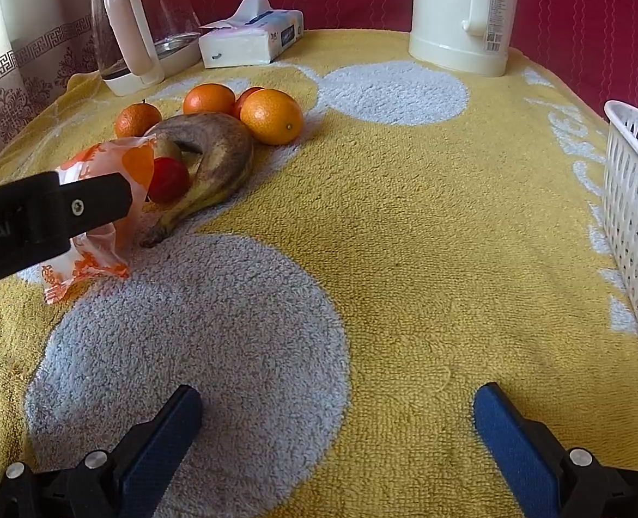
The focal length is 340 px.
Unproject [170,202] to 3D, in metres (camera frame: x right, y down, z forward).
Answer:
(-0.087, -0.035, 0.181)

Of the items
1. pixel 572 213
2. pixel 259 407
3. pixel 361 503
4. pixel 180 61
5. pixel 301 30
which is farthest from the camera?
pixel 301 30

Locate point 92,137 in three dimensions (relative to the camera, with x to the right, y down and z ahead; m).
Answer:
(-0.228, -0.129, 0.268)

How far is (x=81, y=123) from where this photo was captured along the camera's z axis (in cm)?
30.5

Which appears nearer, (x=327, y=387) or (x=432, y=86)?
(x=327, y=387)

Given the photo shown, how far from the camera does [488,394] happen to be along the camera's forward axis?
9.1 centimetres

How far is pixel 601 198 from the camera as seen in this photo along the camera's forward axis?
16.8 cm

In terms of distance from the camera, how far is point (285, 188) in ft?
0.595

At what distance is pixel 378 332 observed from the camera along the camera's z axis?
0.122 metres

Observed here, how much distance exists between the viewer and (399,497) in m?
0.082

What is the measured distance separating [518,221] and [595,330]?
0.231 ft

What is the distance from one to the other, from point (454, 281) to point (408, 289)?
0.070 feet

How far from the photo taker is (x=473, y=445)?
0.090 metres

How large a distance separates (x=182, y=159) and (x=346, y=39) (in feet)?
1.060

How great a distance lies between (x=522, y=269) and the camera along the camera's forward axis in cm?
13.5

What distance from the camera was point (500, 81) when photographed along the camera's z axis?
0.949 ft

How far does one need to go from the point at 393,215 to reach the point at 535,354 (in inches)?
3.65

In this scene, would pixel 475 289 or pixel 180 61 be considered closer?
pixel 475 289

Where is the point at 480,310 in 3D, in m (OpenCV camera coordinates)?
(0.065, 0.020, 0.124)

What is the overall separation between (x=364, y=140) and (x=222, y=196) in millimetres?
99

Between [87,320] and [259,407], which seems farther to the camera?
[87,320]

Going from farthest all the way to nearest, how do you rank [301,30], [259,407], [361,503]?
[301,30], [259,407], [361,503]

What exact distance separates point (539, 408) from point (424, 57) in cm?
38.1
